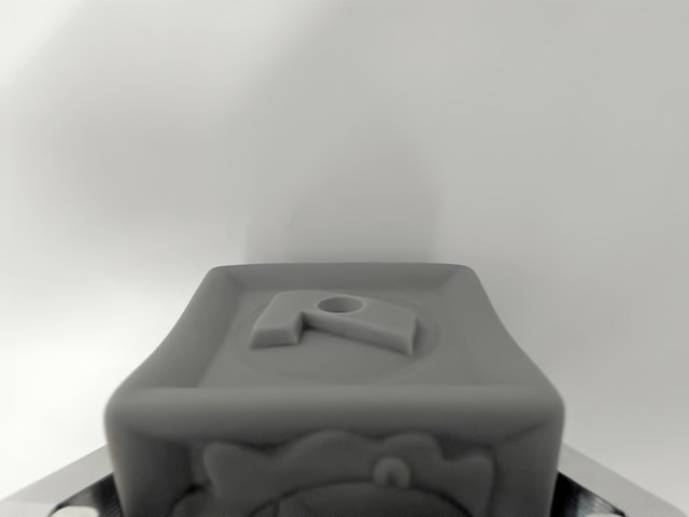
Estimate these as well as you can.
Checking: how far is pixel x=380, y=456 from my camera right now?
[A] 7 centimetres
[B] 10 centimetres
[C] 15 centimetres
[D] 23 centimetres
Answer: A
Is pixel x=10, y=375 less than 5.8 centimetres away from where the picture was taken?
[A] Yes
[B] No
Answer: B
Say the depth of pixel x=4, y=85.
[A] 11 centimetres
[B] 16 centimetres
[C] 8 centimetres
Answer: A
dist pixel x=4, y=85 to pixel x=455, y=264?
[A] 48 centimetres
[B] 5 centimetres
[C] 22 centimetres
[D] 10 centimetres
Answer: D
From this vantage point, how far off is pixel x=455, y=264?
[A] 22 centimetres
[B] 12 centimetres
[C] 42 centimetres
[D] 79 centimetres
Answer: B
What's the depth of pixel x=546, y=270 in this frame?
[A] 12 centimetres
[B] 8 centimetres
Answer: A
